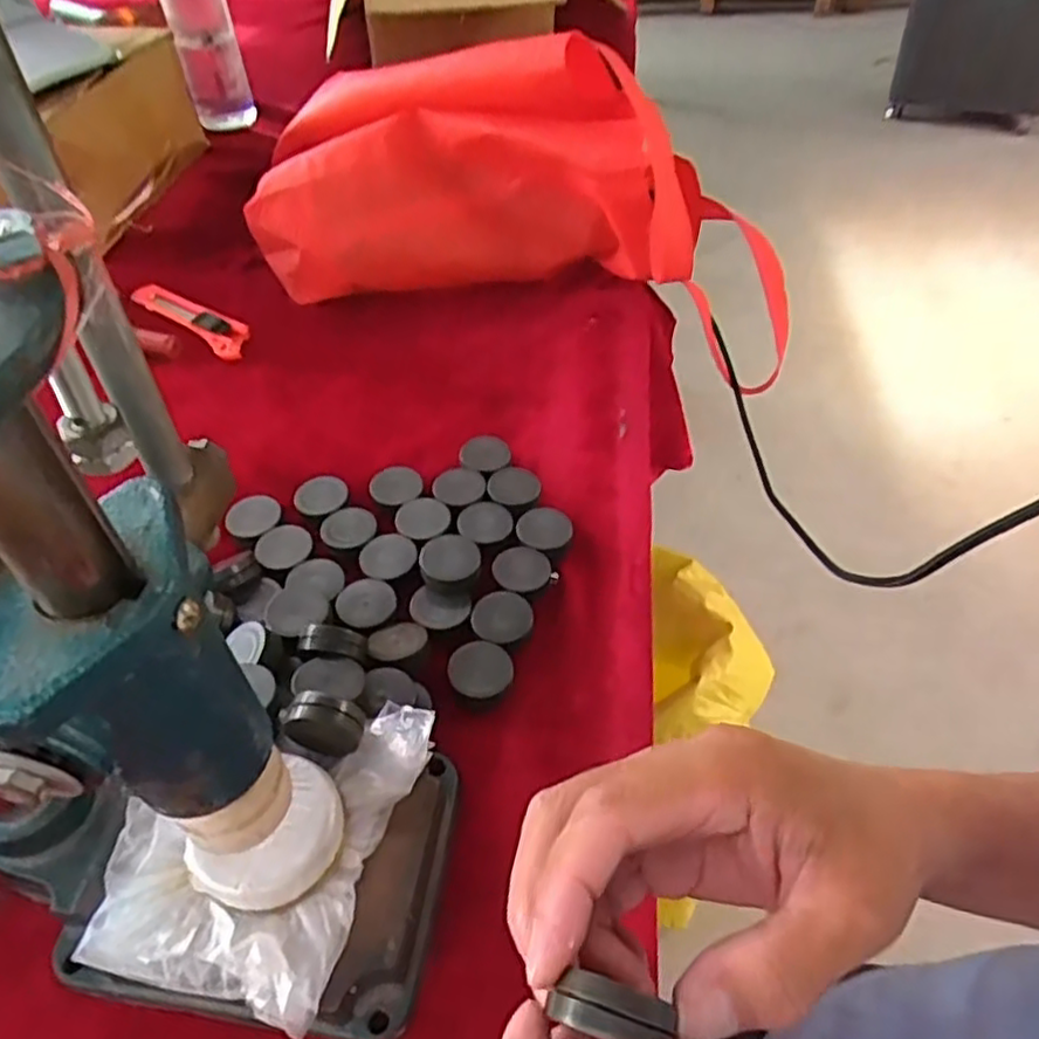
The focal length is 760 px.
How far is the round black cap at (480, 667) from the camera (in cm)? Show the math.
Edge pixels: (446, 670), (514, 670)
Actual size across the view ~ 3.4 cm
Size in pixels = 514 - 446 = 68 px
Distance from the camera = focal length * actual size / size in pixels = 760 * 3.4 / 68 = 38.0 cm
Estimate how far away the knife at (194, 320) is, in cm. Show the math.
Edge pixels: (131, 297), (243, 345)
Actual size across the view ~ 9.9 cm
Size in pixels = sqrt((243 - 131)**2 + (345 - 297)**2) = 122 px
Distance from the camera = focal length * actual size / size in pixels = 760 * 9.9 / 122 = 61.7 cm
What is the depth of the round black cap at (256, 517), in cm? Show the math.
Edge pixels: (225, 517), (281, 517)
Actual size across the view ~ 3.4 cm
Size in pixels = 281 - 225 = 56 px
Distance from the camera = focal length * actual size / size in pixels = 760 * 3.4 / 56 = 46.1 cm
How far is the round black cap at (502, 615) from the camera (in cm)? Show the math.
Edge pixels: (470, 618), (534, 618)
Actual size across the view ~ 3.5 cm
Size in pixels = 534 - 470 = 64 px
Distance from the camera = focal length * actual size / size in pixels = 760 * 3.5 / 64 = 41.6 cm
